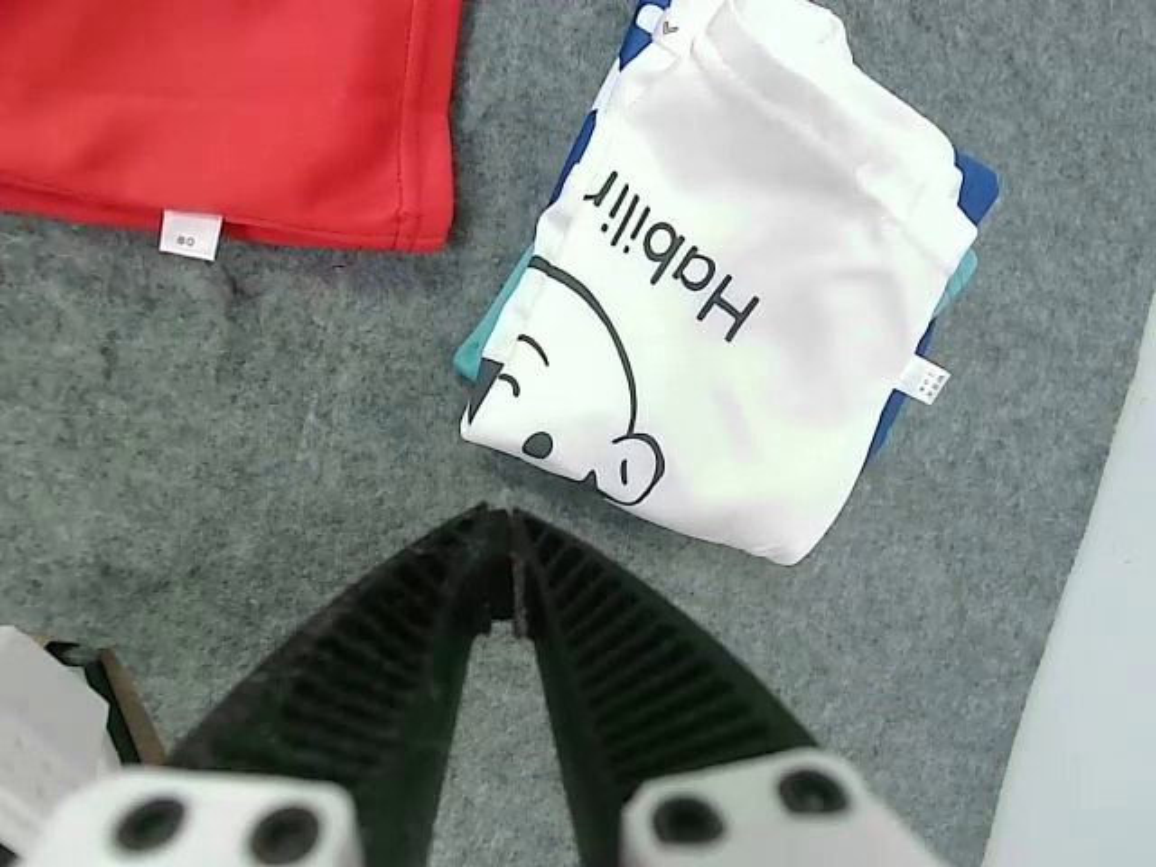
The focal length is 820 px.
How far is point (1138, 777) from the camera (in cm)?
41.6
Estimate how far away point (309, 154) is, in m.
0.248
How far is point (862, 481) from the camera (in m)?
0.388
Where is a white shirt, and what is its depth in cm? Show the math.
Position in the image: (725, 344)
Edges: (625, 509), (856, 65)
Size in pixels = sqrt((856 - 625)^2 + (509 - 65)^2) = 500 px
Actual size ≈ 16.0 cm
Depth = focal length * actual size / size in pixels = 820 * 16.0 / 500 = 26.2 cm
